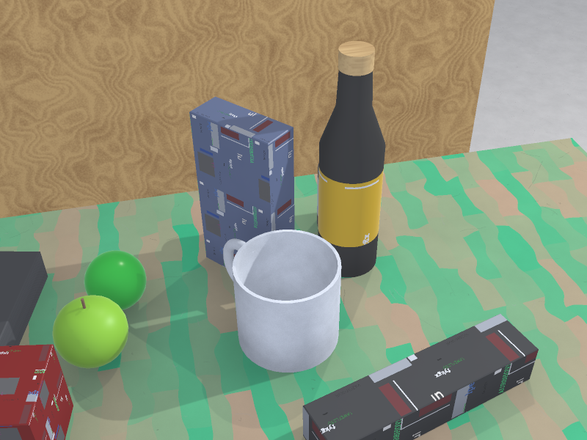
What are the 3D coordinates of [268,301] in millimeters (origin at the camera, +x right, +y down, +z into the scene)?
(-20, 64, 568)

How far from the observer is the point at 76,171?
1.095 meters

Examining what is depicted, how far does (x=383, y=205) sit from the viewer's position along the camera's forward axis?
31.57 inches

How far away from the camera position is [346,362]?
0.628m

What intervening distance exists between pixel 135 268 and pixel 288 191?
0.520 ft

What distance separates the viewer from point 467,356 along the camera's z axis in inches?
22.84

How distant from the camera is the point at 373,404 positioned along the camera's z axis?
1.788ft

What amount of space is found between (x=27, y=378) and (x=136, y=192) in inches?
25.42

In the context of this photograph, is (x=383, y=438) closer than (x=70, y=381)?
Yes

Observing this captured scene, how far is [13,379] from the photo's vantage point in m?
0.520

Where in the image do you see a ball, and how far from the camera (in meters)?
(116, 278), 0.644 meters

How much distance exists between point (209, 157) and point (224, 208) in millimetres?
54

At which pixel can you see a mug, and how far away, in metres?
(285, 278), 0.671 metres

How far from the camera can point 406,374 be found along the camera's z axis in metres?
0.567

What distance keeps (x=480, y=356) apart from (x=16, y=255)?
44.0 cm

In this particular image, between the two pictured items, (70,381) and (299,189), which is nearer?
(70,381)

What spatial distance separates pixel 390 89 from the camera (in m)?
1.130

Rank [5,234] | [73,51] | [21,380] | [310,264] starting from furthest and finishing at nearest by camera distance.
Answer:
[73,51] → [5,234] → [310,264] → [21,380]

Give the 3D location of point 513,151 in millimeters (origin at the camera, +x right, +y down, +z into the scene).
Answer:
(272, -85, 884)
